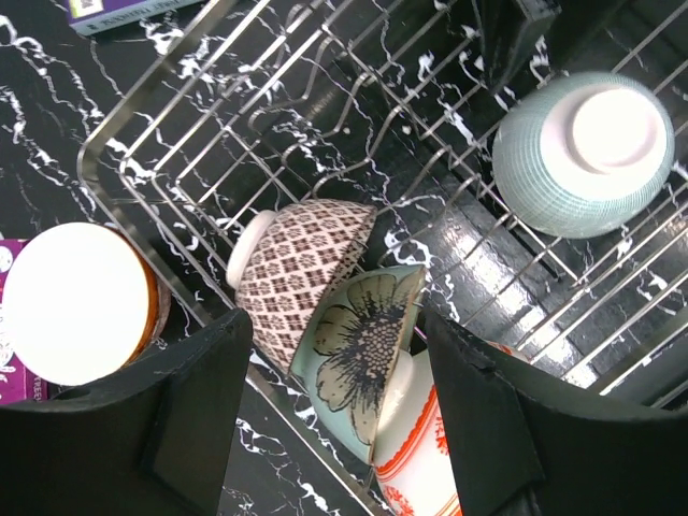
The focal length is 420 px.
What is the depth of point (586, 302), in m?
0.32
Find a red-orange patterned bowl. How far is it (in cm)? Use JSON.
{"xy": [414, 452], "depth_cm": 19.8}
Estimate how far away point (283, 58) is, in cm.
35.2
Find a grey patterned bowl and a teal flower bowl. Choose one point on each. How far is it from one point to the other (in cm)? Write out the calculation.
Grey patterned bowl: at (301, 263), depth: about 20.9 cm
Teal flower bowl: at (360, 345), depth: about 20.6 cm
Gap in the image plane: about 5.0 cm
Depth gap = 20.9 - 20.6 = 0.3 cm
Total distance = sqrt(gap in the image plane^2 + depth gap^2) = sqrt(5.0^2 + 0.3^2) = 5.0 cm
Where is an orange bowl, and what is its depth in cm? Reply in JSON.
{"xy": [75, 301], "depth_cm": 29.8}
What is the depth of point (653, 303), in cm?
31.2
